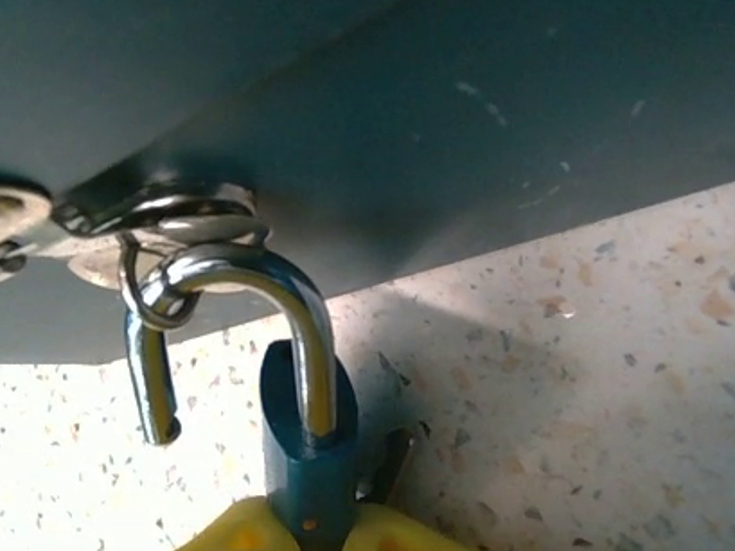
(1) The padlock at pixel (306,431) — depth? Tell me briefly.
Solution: Estimated at 7.9 cm.
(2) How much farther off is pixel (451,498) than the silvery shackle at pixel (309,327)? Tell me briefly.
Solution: 2.1 cm farther.
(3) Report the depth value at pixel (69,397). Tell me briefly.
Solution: 14.8 cm.
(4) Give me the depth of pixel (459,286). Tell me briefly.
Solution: Maybe 9.6 cm.
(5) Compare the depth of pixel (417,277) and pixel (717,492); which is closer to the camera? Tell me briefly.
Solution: Pixel (717,492), it seems.
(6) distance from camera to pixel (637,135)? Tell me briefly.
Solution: Roughly 6.6 cm.
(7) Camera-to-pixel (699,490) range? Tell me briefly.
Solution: Estimated at 7.7 cm.
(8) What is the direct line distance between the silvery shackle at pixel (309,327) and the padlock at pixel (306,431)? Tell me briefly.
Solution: ~1.4 cm
